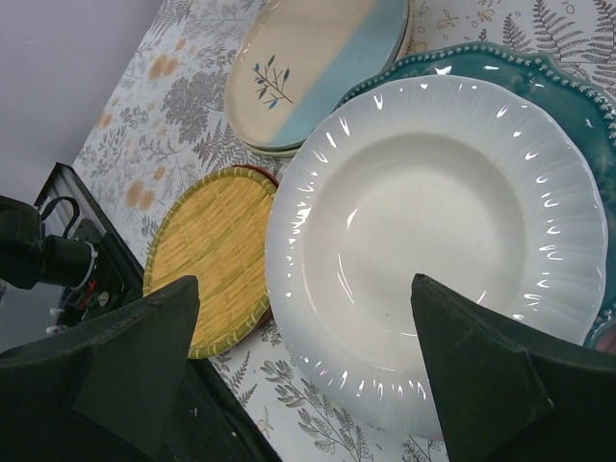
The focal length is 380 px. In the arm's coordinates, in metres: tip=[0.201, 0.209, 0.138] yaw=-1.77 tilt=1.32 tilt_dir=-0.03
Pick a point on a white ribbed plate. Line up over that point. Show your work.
White ribbed plate: pixel (443, 231)
Spot straight below the gripper: (394, 317)
Gap right in the image ≈ 0.035 m
Gap up in the image ≈ 0.042 m
Image right, in the arm's axes = (cos(yaw), sin(yaw)) = (cos(-1.77), sin(-1.77)) = (-0.198, -0.980)
Image up, in the arm's axes = (-sin(yaw), cos(yaw)) = (0.980, -0.198)
Move = gap right × image right + gap up × image up = 0.035 × (-0.198, -0.980) + 0.042 × (0.980, -0.198) = (0.034, -0.043) m
New position = tip + move = (0.201, 0.209) + (0.034, -0.043) = (0.235, 0.166) m
Distance to move = √(0.034² + (-0.043)²) = 0.055 m
Lined up before the move (within 0.02 m)? 0.055 ≥ 0.02, so no
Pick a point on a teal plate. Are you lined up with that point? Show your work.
Teal plate: pixel (568, 82)
Spot straight below the gripper: (394, 317)
Gap right in the image ≈ 0.108 m
Gap up in the image ≈ 0.096 m
Image right, in the arm's axes = (cos(yaw), sin(yaw)) = (cos(-1.77), sin(-1.77)) = (-0.198, -0.980)
Image up, in the arm's axes = (-sin(yaw), cos(yaw)) = (0.980, -0.198)
Move = gap right × image right + gap up × image up = 0.108 × (-0.198, -0.980) + 0.096 × (0.980, -0.198) = (0.073, -0.125) m
New position = tip + move = (0.201, 0.209) + (0.073, -0.125) = (0.274, 0.084) m
Distance to move = √(0.073² + (-0.125)²) = 0.145 m
Lined up (within 0.02 m)? 0.145 ≥ 0.02, so no
